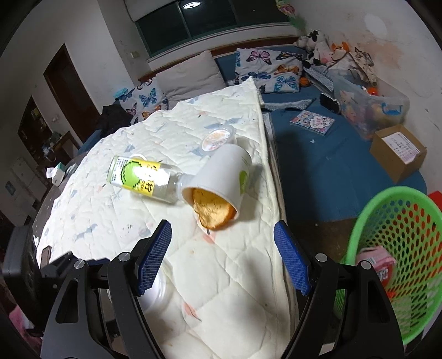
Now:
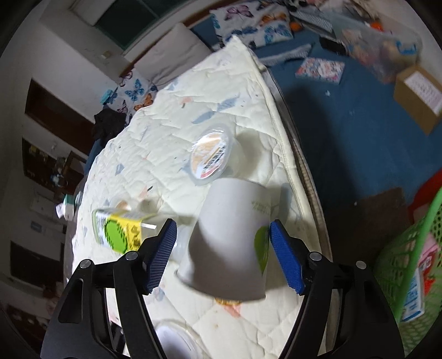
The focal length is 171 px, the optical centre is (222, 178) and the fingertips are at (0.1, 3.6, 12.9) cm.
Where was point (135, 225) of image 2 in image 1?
[155, 165]
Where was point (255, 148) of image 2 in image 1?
[244, 145]
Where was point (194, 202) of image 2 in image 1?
[196, 170]
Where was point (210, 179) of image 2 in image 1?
[214, 152]
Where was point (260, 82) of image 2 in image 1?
[258, 112]
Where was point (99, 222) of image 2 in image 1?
[119, 163]
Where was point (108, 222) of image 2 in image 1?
[129, 163]
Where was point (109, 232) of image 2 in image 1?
[126, 170]
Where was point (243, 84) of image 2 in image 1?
[246, 111]
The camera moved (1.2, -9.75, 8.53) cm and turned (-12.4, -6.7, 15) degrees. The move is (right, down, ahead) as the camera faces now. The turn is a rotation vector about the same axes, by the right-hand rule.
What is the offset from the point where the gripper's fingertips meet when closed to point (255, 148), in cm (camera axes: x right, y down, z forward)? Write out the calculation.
In image 1: (244, 145)
Lens distortion: small
With the camera's turn undone = (244, 145) rotated by (12.4, 6.7, -15) degrees = (252, 96)
Disparity in y = 96 - 148 = -52 px
Pixels from centre = 96 - 178 = -82 px
Depth = (focal length × move down - pixels from centre × move ahead) / disparity = (171 × (-9.75) - (-82) × 8.53) / (-52) = (-1667.25 - (-699.46)) / (-52) = -967.79 / (-52) = 18.6 cm
Right of the camera = (x - centre x) × depth / focal length = (255 - 222) × 18.6 / 171 = 3.6 cm
Down from the camera = (y - centre y) × depth / focal length = (148 - 178) × 18.6 / 171 = -3.3 cm
From the fingertips = (right, down, depth) - fingertips = (3.6, -3.3, 18.6) - (0.1, 3.6, 12.9) = (3.5, -6.9, 5.7) cm
If I closed now, would that point be between the fingertips? no
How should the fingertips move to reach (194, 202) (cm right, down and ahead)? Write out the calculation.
In image 1: (196, 170)
Lens distortion: small
With the camera's turn undone = (196, 170) rotated by (12.4, 6.7, -15) degrees = (209, 137)
Disparity in y = 137 - 202 = -65 px
Pixels from centre = 137 - 178 = -41 px
Depth = (focal length × move down - pixels from centre × move ahead) / disparity = (171 × (-9.75) - (-41) × 8.53) / (-65) = (-1667.25 - (-349.73)) / (-65) = -1317.52 / (-65) = 20.3 cm
Right of the camera ≈ -3.4 cm
Down from the camera ≈ 3.0 cm
From the fingertips = (right, down, depth) - fingertips = (-3.4, 3.0, 20.3) - (0.1, 3.6, 12.9) = (-3.5, -0.6, 7.4) cm
If I closed now, would that point be between the fingertips? no
